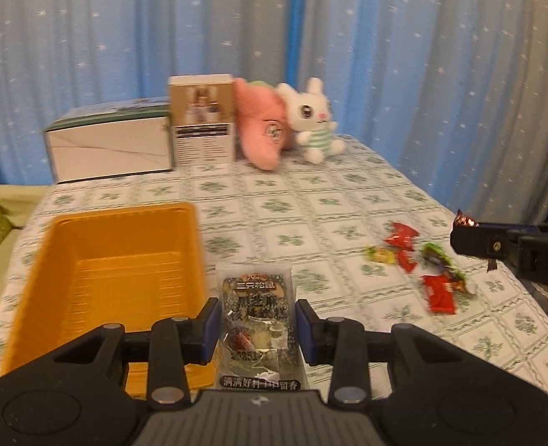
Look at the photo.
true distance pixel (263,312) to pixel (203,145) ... 0.56 meters
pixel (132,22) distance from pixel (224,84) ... 0.47 meters
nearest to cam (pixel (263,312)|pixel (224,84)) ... pixel (263,312)
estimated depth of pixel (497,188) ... 1.03 meters
